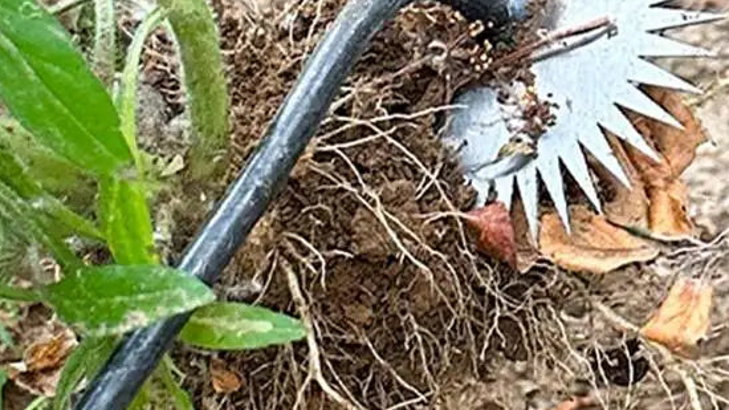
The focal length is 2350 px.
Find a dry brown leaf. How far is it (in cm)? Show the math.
Location: (659, 175)
Edge pixels: (647, 231), (677, 94)
Span in pixels = sqrt((677 - 647)^2 + (231 - 94)^2) = 140 px
True span: about 2.6 cm
Distance from the camera = focal length * true span / span in pixels = 2350 * 2.6 / 140 = 43.6 cm
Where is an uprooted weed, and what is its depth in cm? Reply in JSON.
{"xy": [363, 214], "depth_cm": 43.6}
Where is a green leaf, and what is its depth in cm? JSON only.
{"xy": [15, 48], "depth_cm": 35.2}
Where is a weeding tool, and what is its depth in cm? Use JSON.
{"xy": [581, 4], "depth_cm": 44.4}
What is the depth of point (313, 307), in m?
0.437
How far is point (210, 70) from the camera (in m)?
0.409
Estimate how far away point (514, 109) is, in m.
0.440
